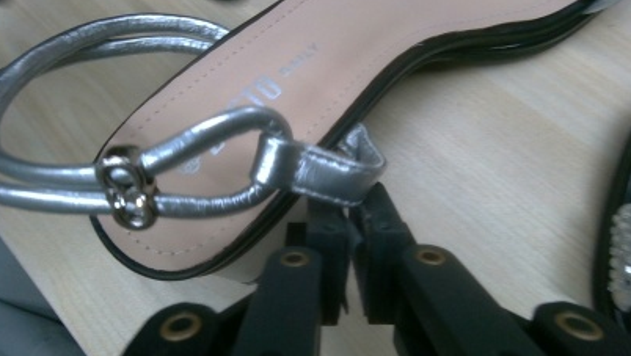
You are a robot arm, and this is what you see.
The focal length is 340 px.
Question: Which sits further from the lens, pixel [300, 268] or pixel [620, 129]? Reply in plain English.
Answer: Pixel [620, 129] is the more distant one.

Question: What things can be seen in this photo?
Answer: A sandal, a gripper, a wooden surface and part of a beaded dark item

Question: Estimate, in the real 3D scene, the distance from the silver ankle straps located at [80, 187] to pixel [300, 268]. Reply in plain English.
Answer: 1.6 in

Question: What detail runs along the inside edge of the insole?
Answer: A line of stitching

Question: Calculate the distance from pixel [52, 247] to pixel [612, 39]. Reply in plain English.
Answer: Looks like 9.5 in.

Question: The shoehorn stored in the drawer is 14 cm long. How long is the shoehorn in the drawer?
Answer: The shoehorn is 14 cm long.

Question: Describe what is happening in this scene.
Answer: A black gripper is holding a shiny strap attached to a sandal that lies on a pale wooden surface. The sandal has a pinkish-beige insole and a black edge. Part of another dark item with bead-like decoration shows at the right edge.

Question: Compare pixel [479, 196] with pixel [259, 182]: which one is closer to the camera? Reply in plain English.
Answer: Pixel [259, 182] is the nearer one.

